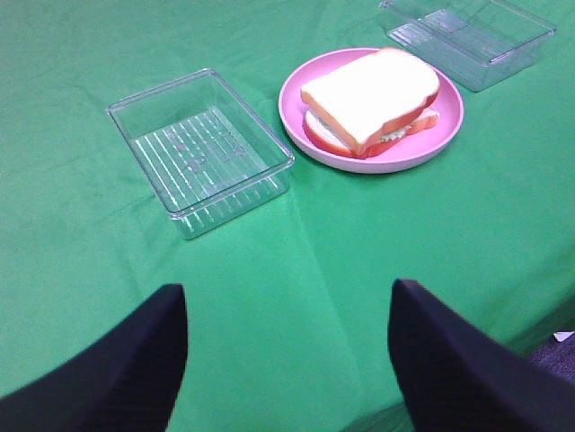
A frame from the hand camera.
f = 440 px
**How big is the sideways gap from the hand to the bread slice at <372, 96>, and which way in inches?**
right: 4.0

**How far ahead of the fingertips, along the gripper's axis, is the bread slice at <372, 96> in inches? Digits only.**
15.6

